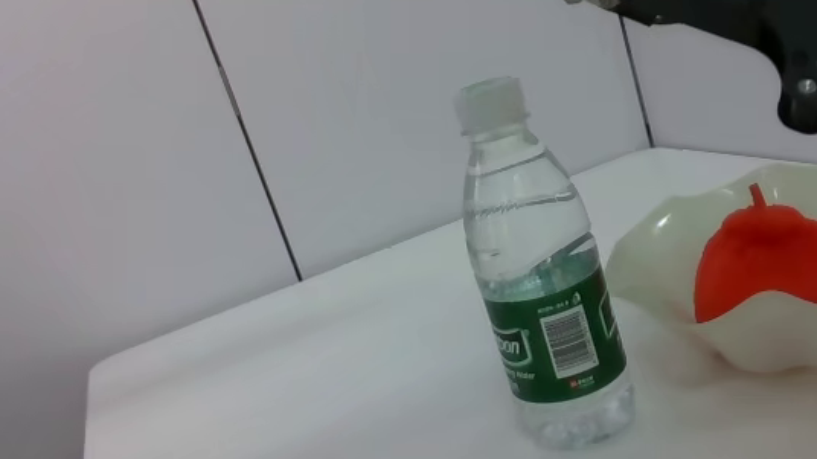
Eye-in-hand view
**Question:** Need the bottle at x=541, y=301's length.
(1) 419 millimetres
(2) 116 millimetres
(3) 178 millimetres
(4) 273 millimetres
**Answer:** 3

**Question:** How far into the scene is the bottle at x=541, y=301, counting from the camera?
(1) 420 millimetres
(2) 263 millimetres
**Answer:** 1

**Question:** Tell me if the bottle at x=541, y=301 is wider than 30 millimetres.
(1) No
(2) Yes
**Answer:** 2

